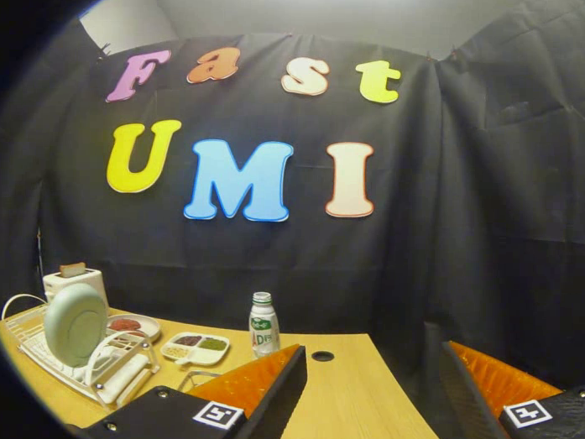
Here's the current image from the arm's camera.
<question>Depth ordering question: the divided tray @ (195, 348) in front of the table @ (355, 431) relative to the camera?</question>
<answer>nope</answer>
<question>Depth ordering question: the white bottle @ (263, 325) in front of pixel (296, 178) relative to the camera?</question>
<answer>yep</answer>
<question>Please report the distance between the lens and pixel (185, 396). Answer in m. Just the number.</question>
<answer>0.077</answer>
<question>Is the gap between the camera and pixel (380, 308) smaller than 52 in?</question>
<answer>yep</answer>
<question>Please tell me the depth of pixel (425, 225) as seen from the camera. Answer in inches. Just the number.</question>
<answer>35.4</answer>
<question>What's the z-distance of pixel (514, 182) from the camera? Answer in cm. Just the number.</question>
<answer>54.7</answer>
